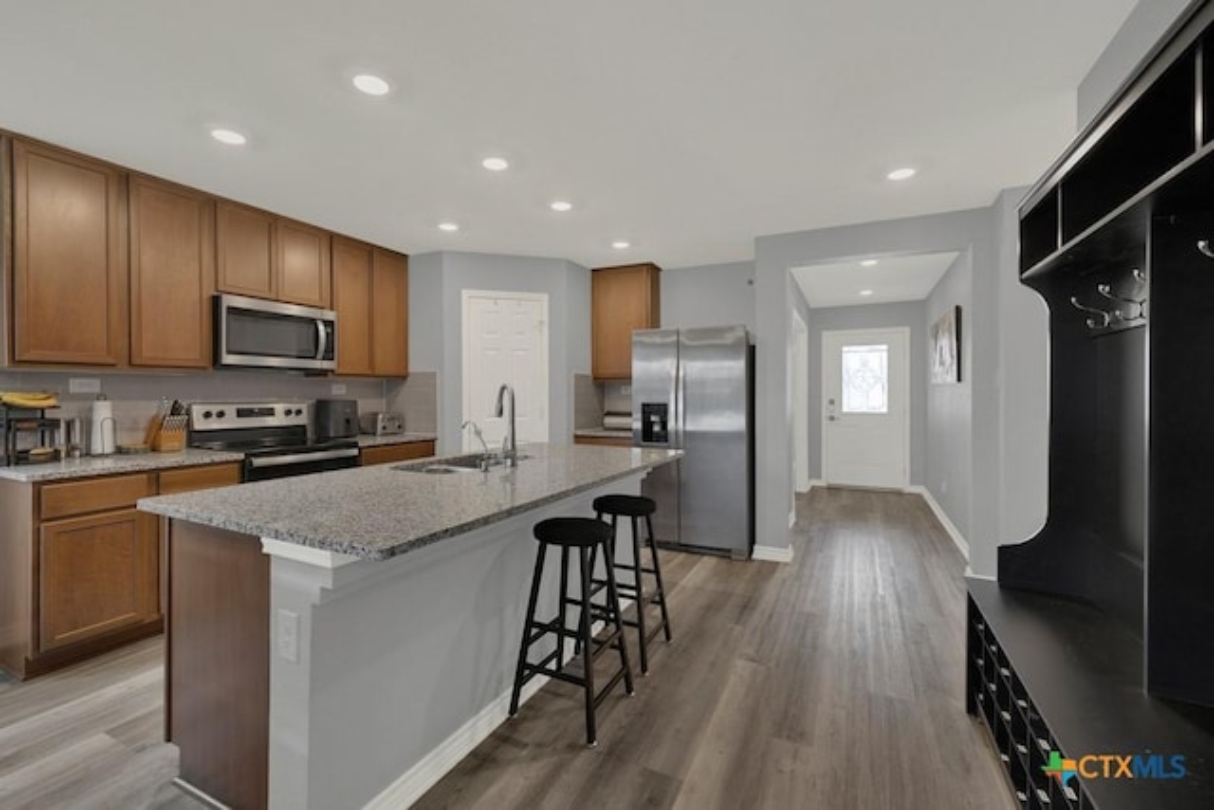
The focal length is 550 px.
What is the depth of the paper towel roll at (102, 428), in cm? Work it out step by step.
Edge pixels: (102, 395), (102, 455)
Actual size ≈ 32.0 cm
Size in pixels = 455 - 395 = 60 px
Depth = focal length × actual size / size in pixels = 550 × 32.0 / 60 = 293.3 cm
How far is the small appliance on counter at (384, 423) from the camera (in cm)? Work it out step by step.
Edge pixels: (359, 424), (404, 424)
Actual size ≈ 38.3 cm
Size in pixels = 404 - 359 = 45 px
Depth = focal length × actual size / size in pixels = 550 × 38.3 / 45 = 468.1 cm
